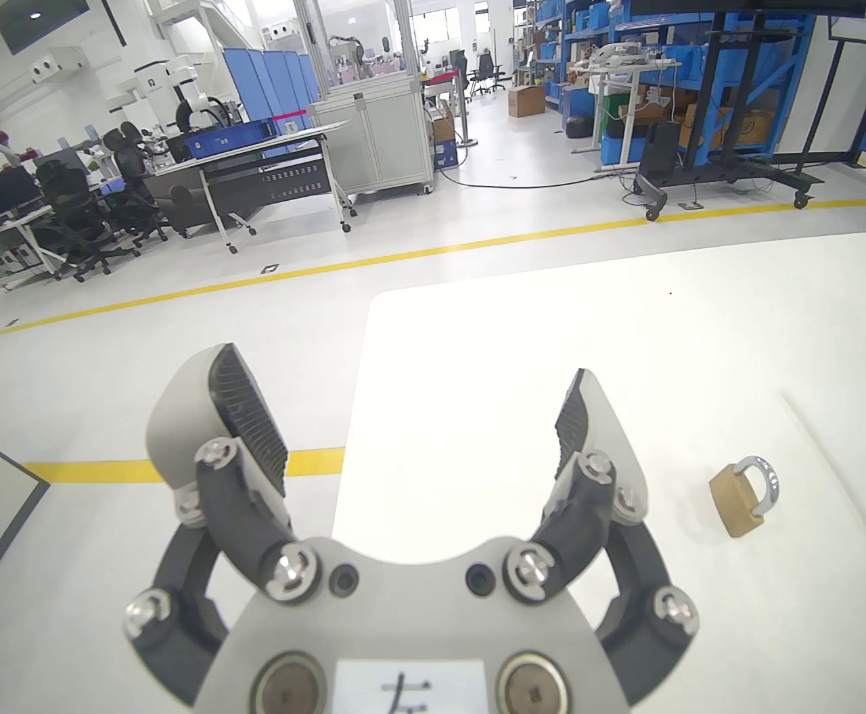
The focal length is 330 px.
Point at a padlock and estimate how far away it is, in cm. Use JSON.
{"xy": [742, 497], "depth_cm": 21.1}
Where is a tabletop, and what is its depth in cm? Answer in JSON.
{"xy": [506, 337], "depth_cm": 40.3}
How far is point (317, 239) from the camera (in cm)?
257.9
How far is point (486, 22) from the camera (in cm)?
527.6
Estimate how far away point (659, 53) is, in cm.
230.6
